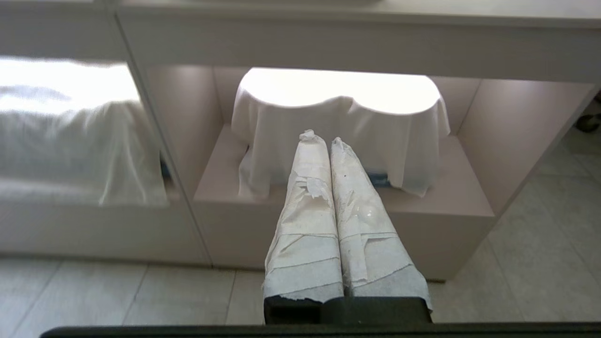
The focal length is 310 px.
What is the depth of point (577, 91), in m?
0.572
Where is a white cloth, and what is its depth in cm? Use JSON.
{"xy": [378, 109], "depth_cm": 71.2}
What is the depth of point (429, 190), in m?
0.875
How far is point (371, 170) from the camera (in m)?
0.828
